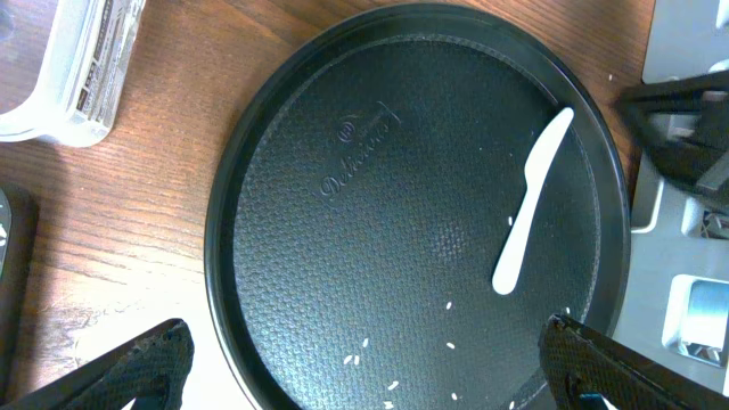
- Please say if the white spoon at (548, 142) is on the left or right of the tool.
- Right
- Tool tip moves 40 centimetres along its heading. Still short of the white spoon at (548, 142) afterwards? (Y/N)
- N
